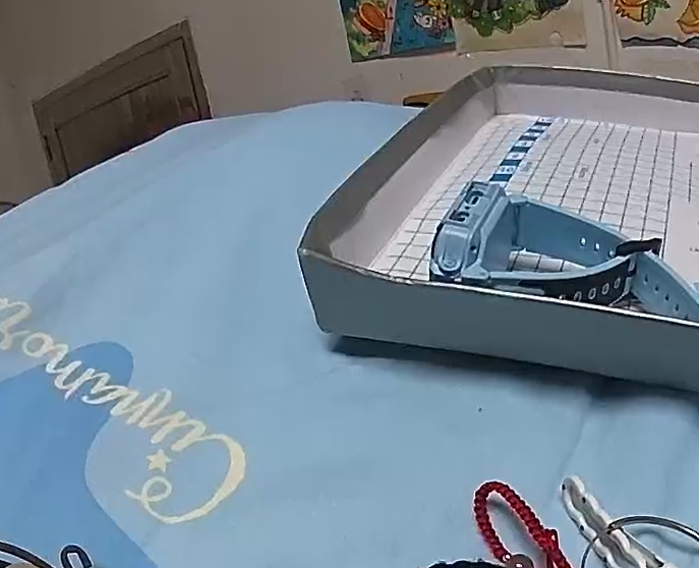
What depth would a depth sensor at the camera report for the blue bedsheet at (279, 421)? Give it in cm.
21.7 centimeters.
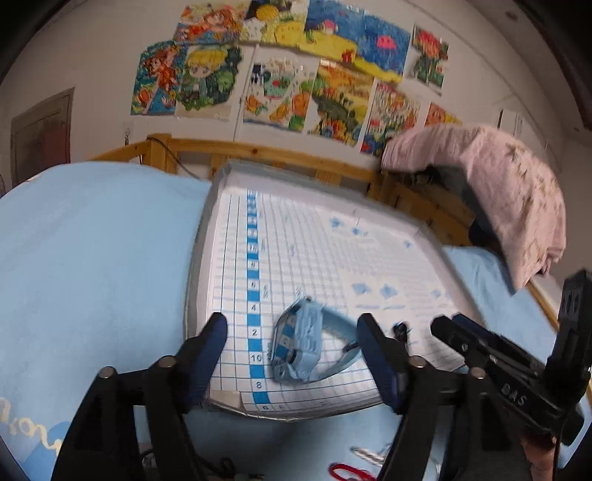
What depth would a depth sensor at the camera report for the wooden bed rail at (296, 155)? Give it in cm.
90.5 centimeters.
